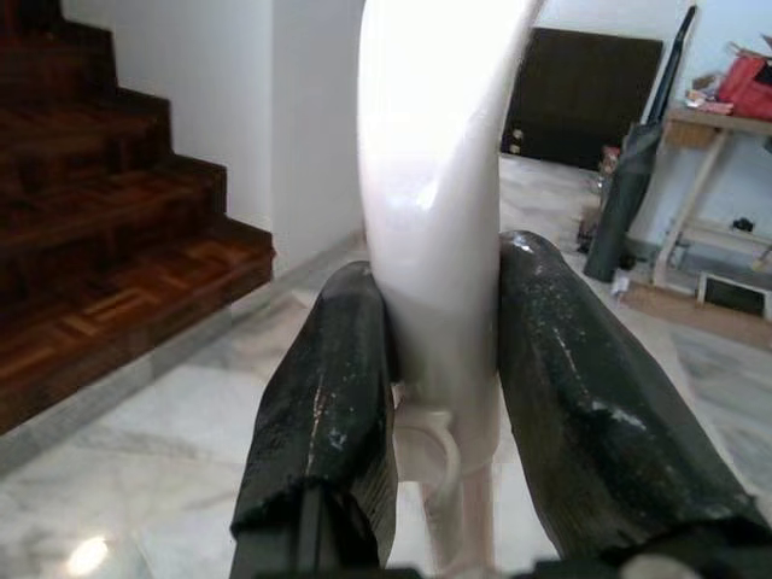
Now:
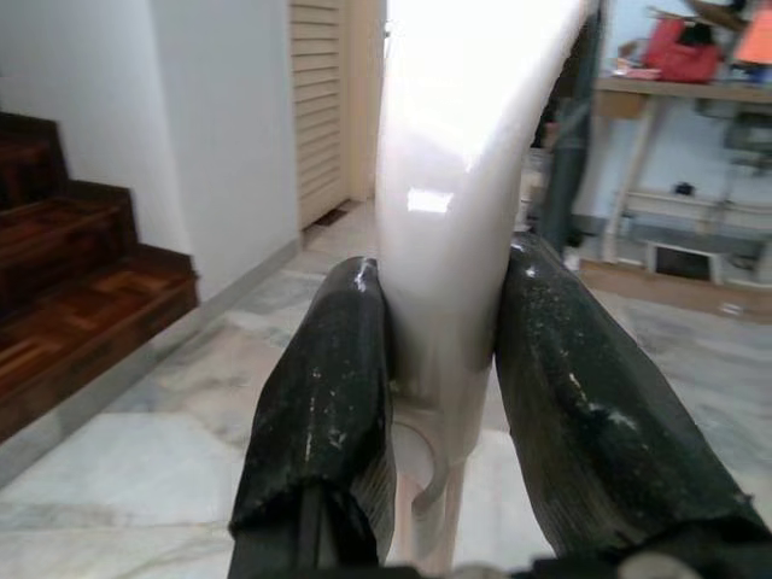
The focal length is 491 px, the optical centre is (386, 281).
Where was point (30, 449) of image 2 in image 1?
[127, 385]
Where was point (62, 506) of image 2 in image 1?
[152, 436]
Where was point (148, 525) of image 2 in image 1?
[225, 464]
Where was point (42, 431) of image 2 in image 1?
[138, 371]
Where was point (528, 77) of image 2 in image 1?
on the gripper
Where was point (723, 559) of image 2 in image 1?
on the gripper
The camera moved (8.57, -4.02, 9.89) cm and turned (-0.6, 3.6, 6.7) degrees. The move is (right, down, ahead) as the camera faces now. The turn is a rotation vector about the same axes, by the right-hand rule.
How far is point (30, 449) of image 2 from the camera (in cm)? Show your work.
In image 1: (127, 385)
Lens distortion: small
Without the rotation = (127, 385) rotated by (0.6, -3.6, -6.7) degrees = (101, 416)
Disparity in x = 101 - 30 = 71 px
Pixels from centre = 101 - 386 = -285 px
Depth = (focal length × move right - pixels from centre × move ahead) / disparity = (491 × 8.57 - (-285) × 9.89) / 71 = (4207.87 - (-2818.65)) / 71 = 7026.52 / 71 = 99.0 cm
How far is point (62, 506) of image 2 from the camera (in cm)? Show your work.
In image 1: (152, 436)
Lens distortion: small
Without the rotation = (152, 436) rotated by (0.6, -3.6, -6.7) degrees = (134, 464)
Disparity in x = 134 - 62 = 72 px
Pixels from centre = 134 - 386 = -252 px
Depth = (focal length × move right - pixels from centre × move ahead) / disparity = (491 × 8.57 - (-252) × 9.89) / 72 = (4207.87 - (-2492.28)) / 72 = 6700.15 / 72 = 93.1 cm
